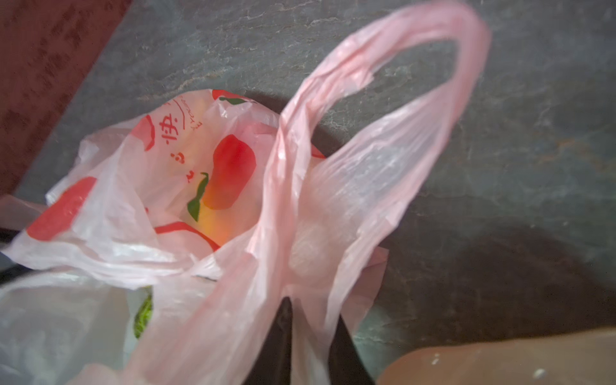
[request] Which lies at the greater depth: point (140, 104) or point (254, 59)?
[reply] Of point (140, 104) and point (254, 59), the more remote from the camera is point (140, 104).
[request] Point (496, 65) to point (254, 59), how far?
[reply] In the real scene, point (496, 65) and point (254, 59) are separated by 27.5 centimetres, point to point.
[request] Next: point (496, 65) or point (518, 320), which is closer to the camera?
[reply] Between point (518, 320) and point (496, 65), the nearer to the camera turns out to be point (518, 320).
[request] From the camera's point of view, which is nearer: point (554, 157) or point (103, 56)?
[reply] Of point (554, 157) and point (103, 56), the lower depth value goes to point (554, 157).
